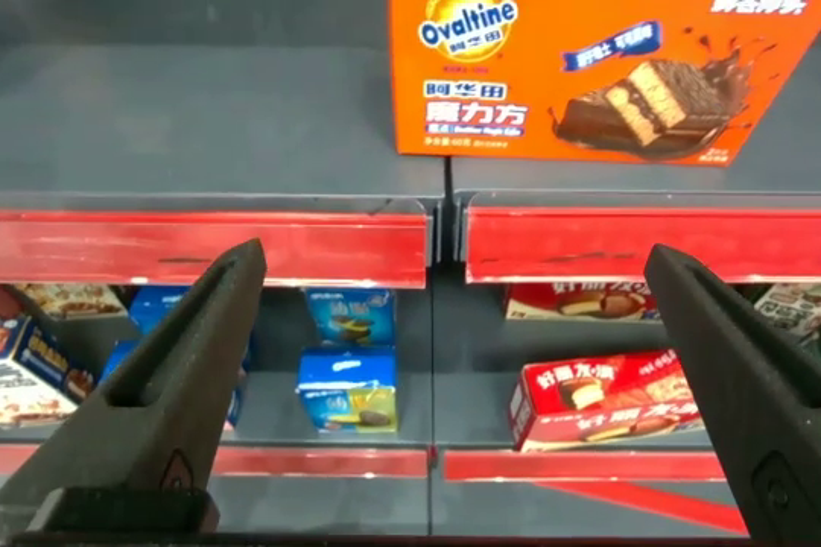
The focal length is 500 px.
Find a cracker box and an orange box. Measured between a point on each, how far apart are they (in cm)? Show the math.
Cracker box: pixel (593, 400), depth ≈ 51.3 cm
Orange box: pixel (633, 81), depth ≈ 23.6 cm
Offset in the image plane ≈ 23.8 cm
Depth offset = 51.3 - 23.6 = 27.7 cm
Total distance = √(offset in the image plane² + depth offset²) = √(23.8² + 27.7²) = 36.5 cm
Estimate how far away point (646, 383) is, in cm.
52.1
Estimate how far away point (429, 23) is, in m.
0.22
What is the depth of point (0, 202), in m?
0.25
